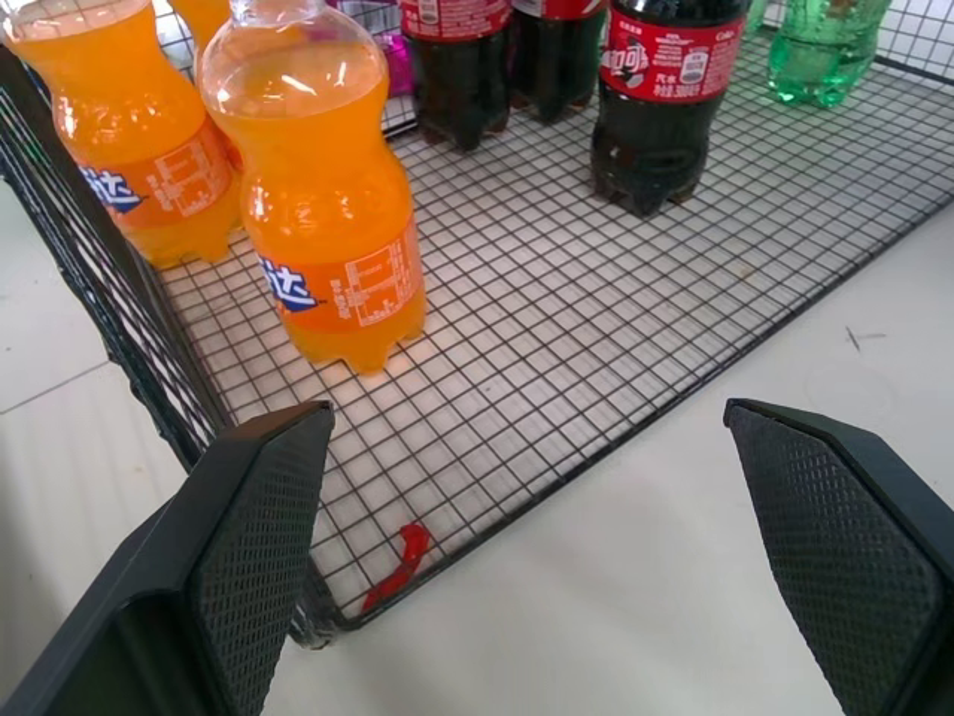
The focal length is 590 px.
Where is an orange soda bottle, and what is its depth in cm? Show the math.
Location: (318, 208)
Edges: (242, 206), (395, 157)
Size in pixels = sqrt((395 - 242)^2 + (206 - 157)^2) = 161 px
Real size ≈ 5.6 cm
Distance = focal length * real size / size in pixels = 590 * 5.6 / 161 = 20.5 cm
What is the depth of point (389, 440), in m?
0.24
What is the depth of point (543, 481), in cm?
22.2
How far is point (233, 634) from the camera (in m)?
0.07
